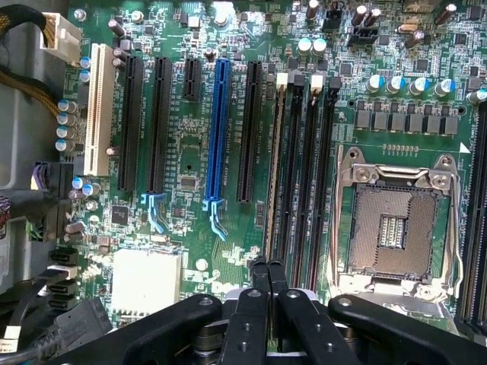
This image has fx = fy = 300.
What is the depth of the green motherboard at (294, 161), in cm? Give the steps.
Actual span ~ 23.7 cm
Edges: (109, 160), (472, 163)
Apparent span = sqrt((472 - 109)**2 + (163 - 160)**2) = 363 px
Depth = focal length * actual span / apparent span = 300 * 23.7 / 363 = 19.6 cm
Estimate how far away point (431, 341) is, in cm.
7.9
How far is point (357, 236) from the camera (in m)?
0.191
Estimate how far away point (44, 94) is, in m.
0.198
